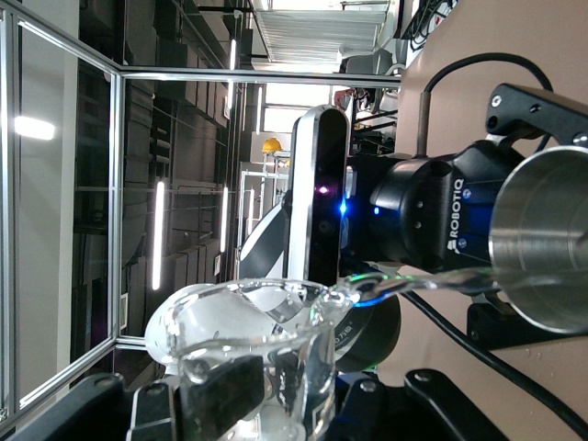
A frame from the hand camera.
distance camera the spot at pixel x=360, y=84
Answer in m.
1.393 m.

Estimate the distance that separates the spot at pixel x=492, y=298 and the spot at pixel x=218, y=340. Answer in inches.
5.2 in.

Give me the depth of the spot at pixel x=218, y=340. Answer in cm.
10.6 cm.

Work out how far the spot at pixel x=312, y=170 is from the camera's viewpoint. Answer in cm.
19.0 cm.

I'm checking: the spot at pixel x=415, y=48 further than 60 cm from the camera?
Yes.

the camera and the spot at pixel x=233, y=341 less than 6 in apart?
Yes.

